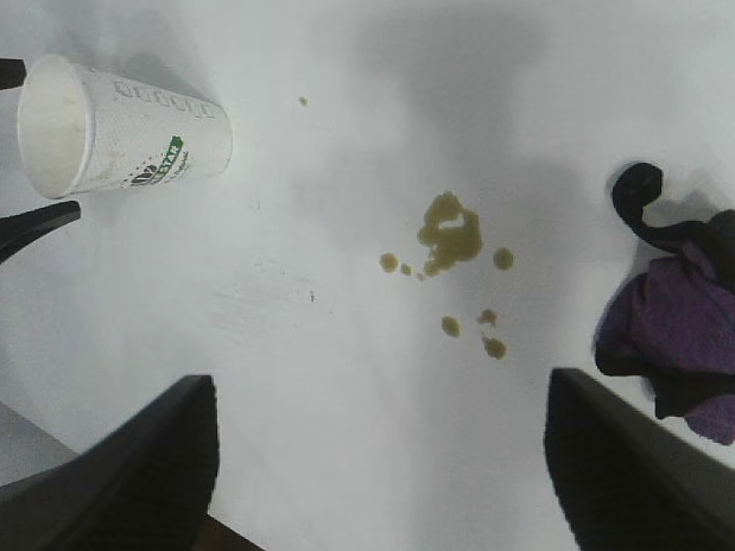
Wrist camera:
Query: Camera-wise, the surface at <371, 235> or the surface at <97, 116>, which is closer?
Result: The surface at <97, 116>.
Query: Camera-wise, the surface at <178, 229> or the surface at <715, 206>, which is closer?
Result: The surface at <715, 206>.
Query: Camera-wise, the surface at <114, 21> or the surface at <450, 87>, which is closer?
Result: The surface at <450, 87>.
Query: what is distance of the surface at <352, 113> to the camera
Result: 36.8 cm.
